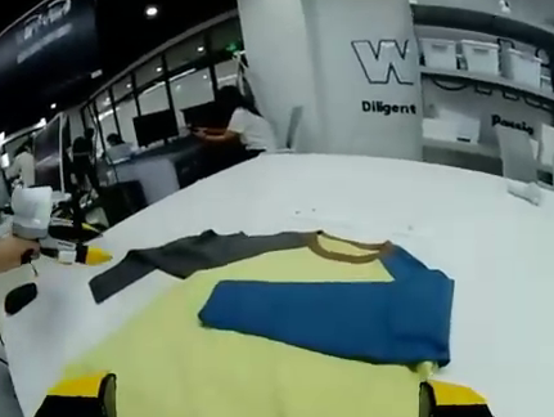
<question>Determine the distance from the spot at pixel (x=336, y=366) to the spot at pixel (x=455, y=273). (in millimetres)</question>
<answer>234</answer>
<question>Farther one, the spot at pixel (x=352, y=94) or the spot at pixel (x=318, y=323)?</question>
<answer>spot at pixel (x=352, y=94)</answer>
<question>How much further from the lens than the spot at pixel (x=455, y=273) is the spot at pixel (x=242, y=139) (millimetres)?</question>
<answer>1868</answer>
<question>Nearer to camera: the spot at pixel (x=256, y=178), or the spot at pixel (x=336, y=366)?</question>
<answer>spot at pixel (x=336, y=366)</answer>
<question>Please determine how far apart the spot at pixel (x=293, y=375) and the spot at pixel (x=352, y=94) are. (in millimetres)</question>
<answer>2692</answer>
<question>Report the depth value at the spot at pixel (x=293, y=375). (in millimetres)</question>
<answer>215</answer>
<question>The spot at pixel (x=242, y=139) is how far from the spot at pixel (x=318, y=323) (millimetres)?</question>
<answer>2066</answer>
